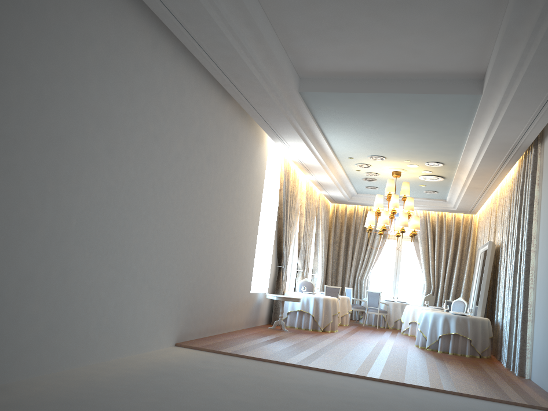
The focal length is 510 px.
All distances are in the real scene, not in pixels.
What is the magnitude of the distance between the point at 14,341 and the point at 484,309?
10.5 m

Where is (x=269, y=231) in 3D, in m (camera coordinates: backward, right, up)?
(-12.67, -0.12, -0.63)

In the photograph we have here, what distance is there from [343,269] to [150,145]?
1302cm

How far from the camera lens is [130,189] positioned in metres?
6.23

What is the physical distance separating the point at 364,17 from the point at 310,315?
7703 millimetres

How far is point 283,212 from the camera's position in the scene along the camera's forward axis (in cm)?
1275

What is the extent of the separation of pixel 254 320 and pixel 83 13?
26.2 ft

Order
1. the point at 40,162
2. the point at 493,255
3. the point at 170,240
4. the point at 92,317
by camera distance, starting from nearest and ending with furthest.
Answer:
the point at 40,162 < the point at 92,317 < the point at 170,240 < the point at 493,255

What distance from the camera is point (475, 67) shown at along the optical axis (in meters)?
7.59

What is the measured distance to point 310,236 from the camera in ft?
51.3

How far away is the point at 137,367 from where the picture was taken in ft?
19.4

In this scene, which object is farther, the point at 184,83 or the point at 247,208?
the point at 247,208

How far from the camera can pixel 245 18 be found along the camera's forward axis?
20.8 ft

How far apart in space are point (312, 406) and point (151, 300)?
9.35ft

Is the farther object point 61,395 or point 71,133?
point 71,133

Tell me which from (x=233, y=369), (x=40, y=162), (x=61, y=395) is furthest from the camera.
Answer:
(x=233, y=369)

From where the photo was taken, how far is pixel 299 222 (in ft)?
49.2

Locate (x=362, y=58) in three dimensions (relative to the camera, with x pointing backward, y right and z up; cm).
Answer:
(-773, 132, 220)

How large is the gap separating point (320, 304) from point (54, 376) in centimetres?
820

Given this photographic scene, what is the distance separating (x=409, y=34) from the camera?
6.85m

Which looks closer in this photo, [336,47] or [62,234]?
[62,234]

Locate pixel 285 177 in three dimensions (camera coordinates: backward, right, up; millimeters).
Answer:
(-12704, 292, 701)

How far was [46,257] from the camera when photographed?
4.89 m
